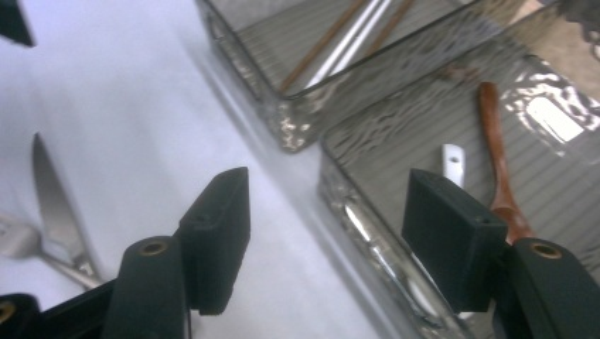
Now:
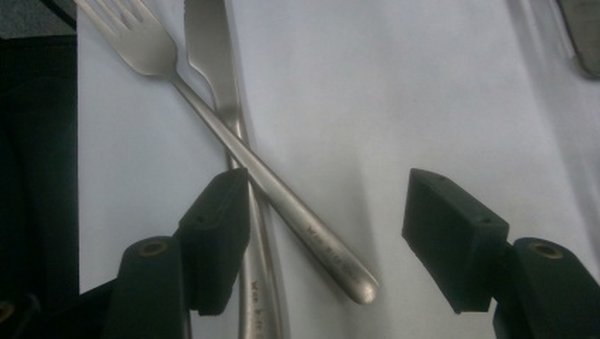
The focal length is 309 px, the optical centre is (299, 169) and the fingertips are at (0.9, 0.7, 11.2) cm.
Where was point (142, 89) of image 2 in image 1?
[19, 266]
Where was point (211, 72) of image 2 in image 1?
[65, 239]
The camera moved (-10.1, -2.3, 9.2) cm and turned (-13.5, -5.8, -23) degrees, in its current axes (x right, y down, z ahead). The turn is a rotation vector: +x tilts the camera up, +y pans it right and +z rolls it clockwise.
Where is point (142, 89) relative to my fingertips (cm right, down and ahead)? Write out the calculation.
Match in image 1: (19, 266)
Lens distortion: small
With the camera's turn undone = (19, 266) rotated by (13.5, 5.8, 23) degrees = (71, 88)
Disparity in x = 71 - 142 = -71 px
Pixels from centre = 71 - 299 = -228 px
Depth = (focal length * move right - pixels from centre * move ahead) / disparity = (309 * (-10.1) - (-228) * 9.2) / (-71) = (-3120.9 - (-2097.6)) / (-71) = -1023.3 / (-71) = 14.4 cm
Right of the camera = (x - centre x) * depth / focal length = (142 - 299) * 14.4 / 309 = -7.3 cm
Down from the camera = (y - centre y) * depth / focal length = (89 - 169) * 14.4 / 309 = -3.7 cm
Offset = (right, down, depth) - fingertips = (-7.3, -3.7, 14.4) - (0.9, 0.7, 11.2) = (-8.2, -4.4, 3.2) cm
Between the fingers? no
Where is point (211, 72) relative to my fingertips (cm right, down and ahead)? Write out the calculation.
Match in image 1: (65, 239)
Lens distortion: small
With the camera's turn undone = (65, 239) rotated by (13.5, 5.8, 23) degrees = (114, 80)
Disparity in x = 114 - 211 = -97 px
Pixels from centre = 114 - 299 = -185 px
Depth = (focal length * move right - pixels from centre * move ahead) / disparity = (309 * (-10.1) - (-185) * 9.2) / (-97) = (-3120.9 - (-1702)) / (-97) = -1418.9 / (-97) = 14.6 cm
Right of the camera = (x - centre x) * depth / focal length = (211 - 299) * 14.6 / 309 = -4.2 cm
Down from the camera = (y - centre y) * depth / focal length = (72 - 169) * 14.6 / 309 = -4.6 cm
Offset = (right, down, depth) - fingertips = (-4.2, -4.6, 14.6) - (0.9, 0.7, 11.2) = (-5.1, -5.3, 3.4) cm
Between the fingers? no
